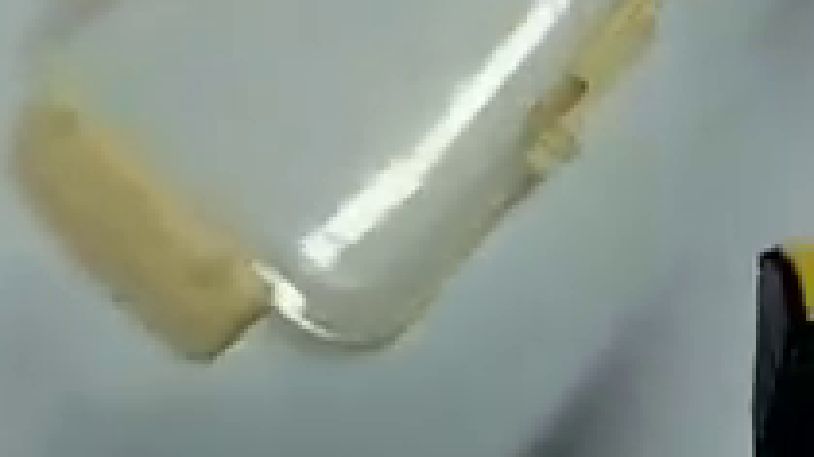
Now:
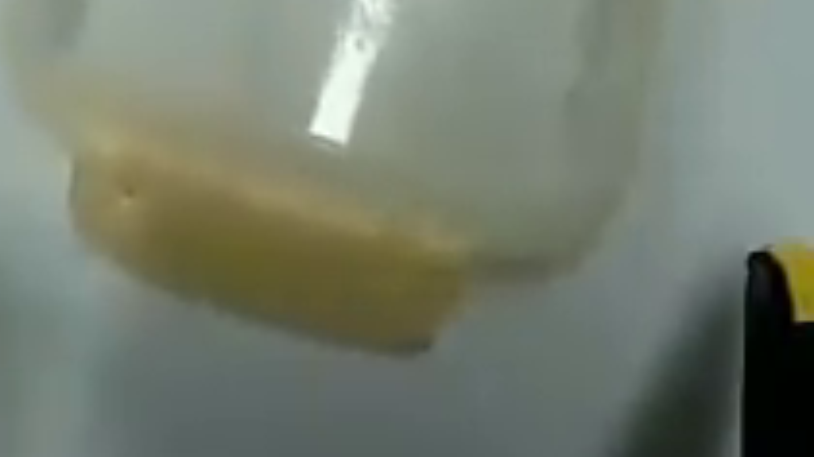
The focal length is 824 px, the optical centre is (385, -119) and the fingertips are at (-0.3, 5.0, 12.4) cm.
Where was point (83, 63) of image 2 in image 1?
[70, 54]
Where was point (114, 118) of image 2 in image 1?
[78, 91]
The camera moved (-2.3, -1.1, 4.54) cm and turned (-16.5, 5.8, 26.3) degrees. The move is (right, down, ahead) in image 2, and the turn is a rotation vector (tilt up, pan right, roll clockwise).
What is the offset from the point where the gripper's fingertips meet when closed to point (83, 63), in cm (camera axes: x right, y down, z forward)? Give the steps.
Same point in image 1: (70, 54)
Lens distortion: too large to triangulate
Depth by eye ≈ 13.5 cm
Right of the camera ≈ -5.3 cm
Down from the camera ≈ 3.2 cm
Offset = (right, down, depth) - fingertips = (-5.3, 3.2, 13.5) - (-0.3, 5.0, 12.4) = (-5.0, -1.8, 1.1) cm
Between the fingers? no
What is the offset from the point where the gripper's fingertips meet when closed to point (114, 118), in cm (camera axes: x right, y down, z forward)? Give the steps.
Same point in image 1: (78, 91)
Lens distortion: too large to triangulate
Depth by eye ≈ 13.1 cm
Right of the camera ≈ -4.6 cm
Down from the camera ≈ 4.0 cm
Offset = (right, down, depth) - fingertips = (-4.6, 4.0, 13.1) - (-0.3, 5.0, 12.4) = (-4.3, -1.0, 0.7) cm
Between the fingers? maybe
